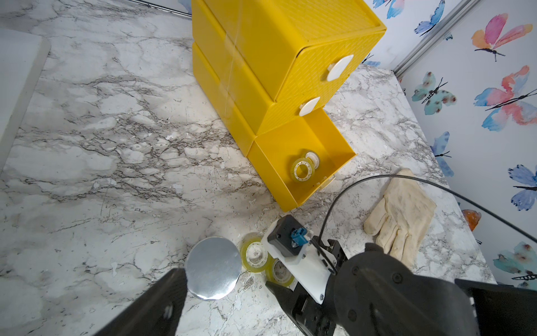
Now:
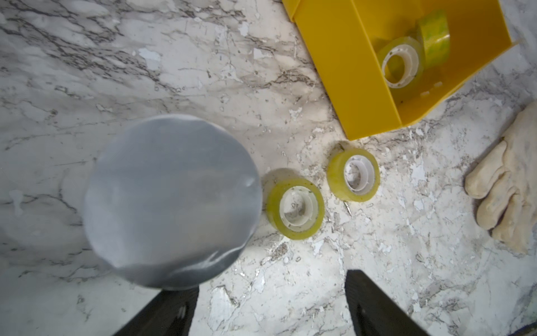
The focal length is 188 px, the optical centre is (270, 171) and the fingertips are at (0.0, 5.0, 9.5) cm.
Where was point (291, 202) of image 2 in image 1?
[253, 252]
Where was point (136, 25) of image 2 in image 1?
[171, 174]
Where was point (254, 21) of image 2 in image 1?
[227, 160]
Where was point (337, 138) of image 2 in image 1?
[277, 212]
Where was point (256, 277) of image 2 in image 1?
[236, 300]
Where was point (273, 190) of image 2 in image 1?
[242, 246]
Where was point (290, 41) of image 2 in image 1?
[246, 166]
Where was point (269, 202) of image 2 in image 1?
[240, 253]
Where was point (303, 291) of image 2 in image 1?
[265, 308]
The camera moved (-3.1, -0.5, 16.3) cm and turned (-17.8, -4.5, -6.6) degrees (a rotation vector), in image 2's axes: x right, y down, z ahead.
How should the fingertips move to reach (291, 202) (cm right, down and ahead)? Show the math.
In image 1: (253, 252)
Lens distortion: small
With the camera's turn undone = (253, 252) rotated by (17.8, 4.5, 6.6) degrees = (263, 188)
Shift in x = 263 - 291 = -28 px
Pixels from centre = 263 - 270 = -7 px
Depth = (focal length * move right - pixels from centre * move ahead) / shift = (188 * (-3.1) - (-7) * 16.3) / (-28) = (-582.8 - (-114.1)) / (-28) = -468.7 / (-28) = 16.7 cm
Right of the camera ≈ 1.8 cm
Down from the camera ≈ 2.6 cm
From the fingertips = (right, down, depth) - fingertips = (1.8, 2.6, 16.7) - (0.0, 5.0, 9.5) = (1.8, -2.4, 7.2) cm
If I closed now, would that point be between the fingertips? no
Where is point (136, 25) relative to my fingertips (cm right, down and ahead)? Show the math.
In image 1: (171, 174)
Lens distortion: small, but non-square pixels can throw off triangulation
Depth ≈ 14.6 cm
Right of the camera ≈ -10.5 cm
Down from the camera ≈ -10.6 cm
From the fingertips = (right, down, depth) - fingertips = (-10.5, -10.6, 14.6) - (0.0, 5.0, 9.5) = (-10.5, -15.6, 5.1) cm
If I closed now, would that point be between the fingertips? no
